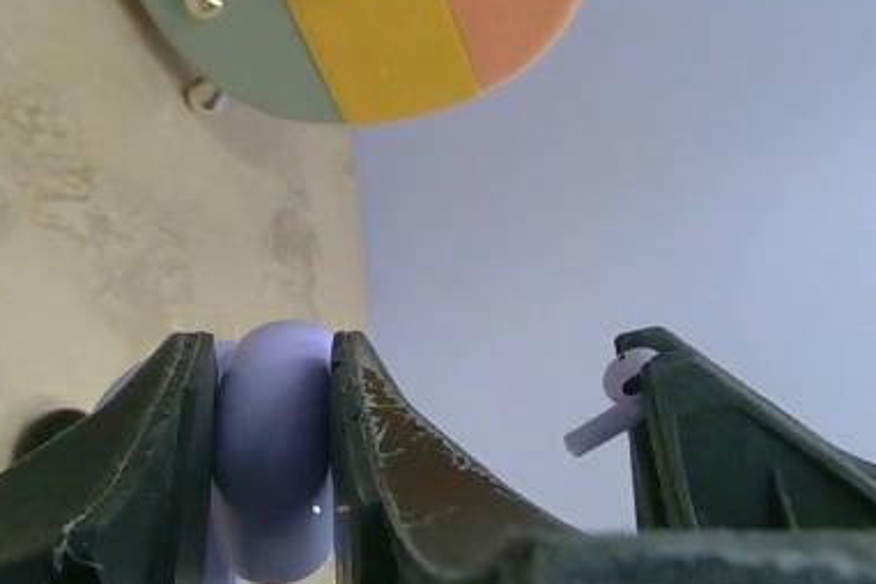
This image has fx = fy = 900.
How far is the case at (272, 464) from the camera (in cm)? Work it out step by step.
Real size: about 4.1 cm
Edges: (272, 323), (272, 582)
Size in pixels = 582 - 323 = 259 px
Depth = focal length * real size / size in pixels = 900 * 4.1 / 259 = 14.2 cm
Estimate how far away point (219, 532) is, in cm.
14.5
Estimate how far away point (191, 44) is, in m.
0.50
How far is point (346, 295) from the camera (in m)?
0.75
